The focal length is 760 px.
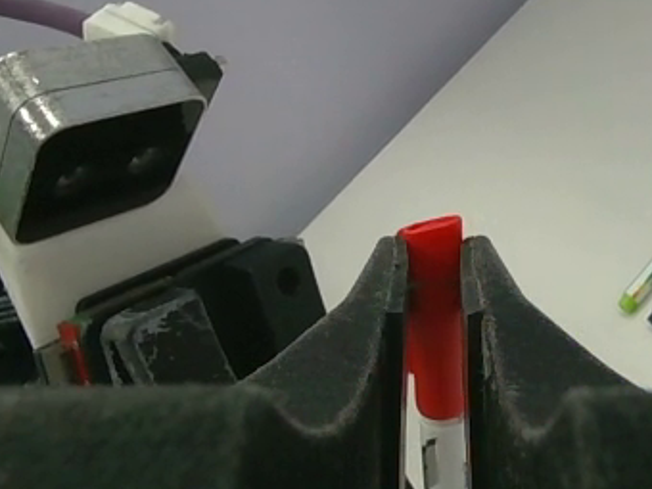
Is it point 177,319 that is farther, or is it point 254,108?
point 254,108

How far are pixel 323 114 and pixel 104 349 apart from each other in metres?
0.609

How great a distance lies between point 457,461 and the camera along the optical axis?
16.0 cm

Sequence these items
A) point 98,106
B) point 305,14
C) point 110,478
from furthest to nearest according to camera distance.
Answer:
point 305,14 → point 98,106 → point 110,478

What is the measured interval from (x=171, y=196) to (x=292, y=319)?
0.044 m

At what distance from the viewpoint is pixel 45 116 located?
156 millimetres

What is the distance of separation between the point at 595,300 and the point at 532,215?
4.18 inches

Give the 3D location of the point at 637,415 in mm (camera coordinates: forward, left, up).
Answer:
(33, -14, -8)

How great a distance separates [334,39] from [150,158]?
59.2cm

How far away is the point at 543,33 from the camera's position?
69.0 centimetres

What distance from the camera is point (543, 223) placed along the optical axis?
52.5 centimetres

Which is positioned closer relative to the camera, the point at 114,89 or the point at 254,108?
the point at 114,89

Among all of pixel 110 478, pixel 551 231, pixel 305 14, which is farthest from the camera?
pixel 305 14

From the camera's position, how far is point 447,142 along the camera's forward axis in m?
0.685

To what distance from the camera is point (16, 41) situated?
2.162ft

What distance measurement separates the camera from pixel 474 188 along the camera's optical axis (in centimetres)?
61.1

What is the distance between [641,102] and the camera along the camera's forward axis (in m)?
0.531

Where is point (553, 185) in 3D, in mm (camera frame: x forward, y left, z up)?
(544, -169, 44)

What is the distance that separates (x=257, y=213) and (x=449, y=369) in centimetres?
64.1

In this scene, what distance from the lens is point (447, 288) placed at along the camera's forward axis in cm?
14.6

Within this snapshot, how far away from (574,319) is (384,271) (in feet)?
1.188

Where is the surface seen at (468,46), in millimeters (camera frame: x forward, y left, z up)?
(788, -153, 213)

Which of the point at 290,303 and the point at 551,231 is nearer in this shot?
the point at 290,303
